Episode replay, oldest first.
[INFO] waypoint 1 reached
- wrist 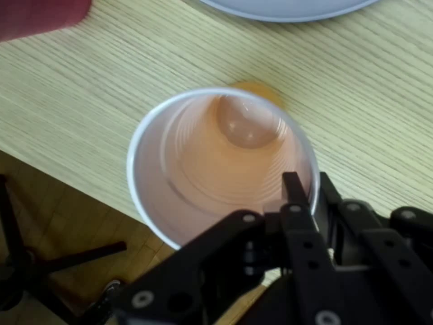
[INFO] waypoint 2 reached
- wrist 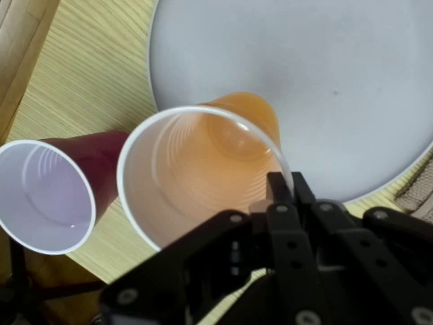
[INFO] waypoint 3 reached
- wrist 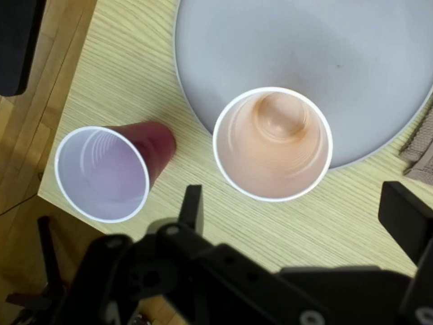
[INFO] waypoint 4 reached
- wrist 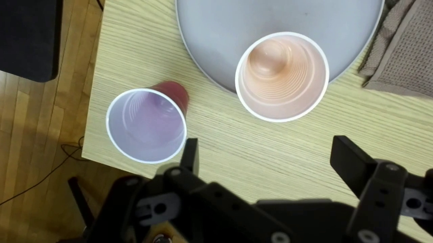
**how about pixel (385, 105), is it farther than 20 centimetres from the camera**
yep

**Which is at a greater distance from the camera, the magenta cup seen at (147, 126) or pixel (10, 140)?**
I'd go with pixel (10, 140).

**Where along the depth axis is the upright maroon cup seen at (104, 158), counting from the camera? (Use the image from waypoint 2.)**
The upright maroon cup seen at (104, 158) sits about 27.5 centimetres away.

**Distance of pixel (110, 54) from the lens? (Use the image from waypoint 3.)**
It's 38.7 centimetres away.

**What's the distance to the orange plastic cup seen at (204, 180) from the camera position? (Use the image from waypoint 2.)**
About 22.7 centimetres from the camera.

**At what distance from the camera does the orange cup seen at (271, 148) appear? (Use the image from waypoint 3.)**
34.4 centimetres from the camera.

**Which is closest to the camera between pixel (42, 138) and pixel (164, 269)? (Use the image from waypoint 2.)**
I'd say pixel (164, 269).

